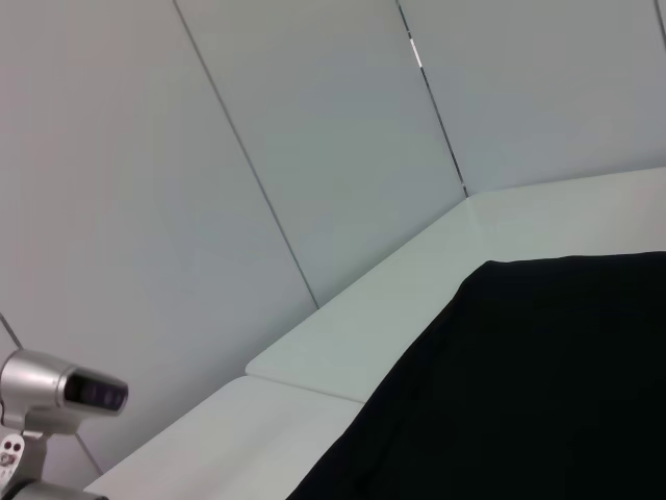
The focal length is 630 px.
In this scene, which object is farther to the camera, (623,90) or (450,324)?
(623,90)

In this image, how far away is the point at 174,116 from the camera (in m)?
0.862

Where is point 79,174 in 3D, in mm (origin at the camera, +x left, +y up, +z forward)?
(327, 98, 802)

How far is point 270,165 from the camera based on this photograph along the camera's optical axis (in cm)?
94.8

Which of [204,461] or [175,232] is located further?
[175,232]

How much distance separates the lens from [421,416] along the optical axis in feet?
1.955

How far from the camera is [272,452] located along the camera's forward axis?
65.8cm

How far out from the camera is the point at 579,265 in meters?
0.732

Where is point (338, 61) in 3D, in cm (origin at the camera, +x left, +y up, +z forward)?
(0.1, 30.2, 100.4)

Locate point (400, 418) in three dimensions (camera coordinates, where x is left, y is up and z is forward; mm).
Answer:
(-58, -159, 606)

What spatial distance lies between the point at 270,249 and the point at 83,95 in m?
0.330

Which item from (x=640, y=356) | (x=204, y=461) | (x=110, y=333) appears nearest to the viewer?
(x=640, y=356)

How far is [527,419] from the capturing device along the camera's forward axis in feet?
1.734

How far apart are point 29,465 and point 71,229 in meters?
0.417

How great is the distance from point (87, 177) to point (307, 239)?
0.336m

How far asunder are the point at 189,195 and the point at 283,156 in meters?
0.160

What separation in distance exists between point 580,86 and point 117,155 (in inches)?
26.06

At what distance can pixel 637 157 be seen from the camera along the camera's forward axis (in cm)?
93.4

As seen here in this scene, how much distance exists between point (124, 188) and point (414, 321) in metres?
0.417

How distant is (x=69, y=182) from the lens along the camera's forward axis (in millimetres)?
796

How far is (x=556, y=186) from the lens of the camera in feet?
3.363

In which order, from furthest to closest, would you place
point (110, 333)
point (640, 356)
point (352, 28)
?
1. point (352, 28)
2. point (110, 333)
3. point (640, 356)
